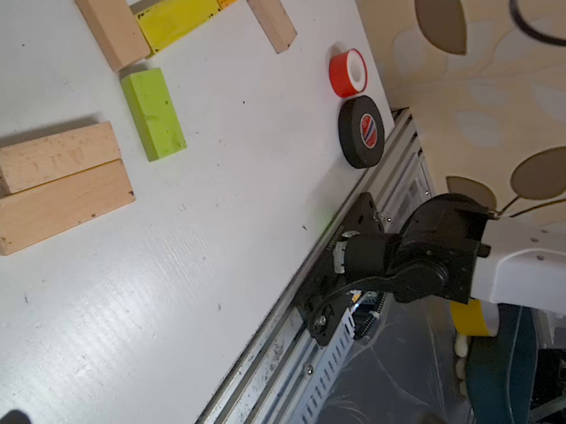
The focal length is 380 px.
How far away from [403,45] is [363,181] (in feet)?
0.76

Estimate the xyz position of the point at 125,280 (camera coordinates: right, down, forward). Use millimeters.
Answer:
(-113, 46, 256)

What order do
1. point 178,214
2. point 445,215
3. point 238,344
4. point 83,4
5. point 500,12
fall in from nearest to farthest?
1. point 83,4
2. point 178,214
3. point 238,344
4. point 445,215
5. point 500,12

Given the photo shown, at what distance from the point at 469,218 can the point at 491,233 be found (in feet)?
0.10

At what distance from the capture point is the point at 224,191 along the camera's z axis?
0.34 metres

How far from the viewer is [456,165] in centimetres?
69.3

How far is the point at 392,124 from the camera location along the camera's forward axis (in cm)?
60.6

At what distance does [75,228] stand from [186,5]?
0.619 feet

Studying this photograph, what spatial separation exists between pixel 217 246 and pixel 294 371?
0.509 feet

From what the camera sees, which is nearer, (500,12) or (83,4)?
(83,4)

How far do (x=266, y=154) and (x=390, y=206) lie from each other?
269mm

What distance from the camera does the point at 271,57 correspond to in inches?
15.67

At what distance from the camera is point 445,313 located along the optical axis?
0.71m

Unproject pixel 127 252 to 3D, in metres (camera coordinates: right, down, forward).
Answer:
(-0.113, 0.028, 0.259)

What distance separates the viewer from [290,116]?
0.42m

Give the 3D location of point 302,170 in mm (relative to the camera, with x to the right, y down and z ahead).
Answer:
(17, -42, 427)

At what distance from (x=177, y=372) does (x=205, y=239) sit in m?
0.10

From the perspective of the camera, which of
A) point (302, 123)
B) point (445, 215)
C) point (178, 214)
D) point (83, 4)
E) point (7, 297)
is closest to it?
point (7, 297)

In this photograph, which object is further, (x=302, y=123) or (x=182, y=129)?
(x=302, y=123)

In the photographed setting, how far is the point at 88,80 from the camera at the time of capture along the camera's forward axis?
0.799 feet

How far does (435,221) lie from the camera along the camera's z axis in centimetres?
40.1

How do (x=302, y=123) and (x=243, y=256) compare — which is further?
(x=302, y=123)

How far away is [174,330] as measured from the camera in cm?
28.6
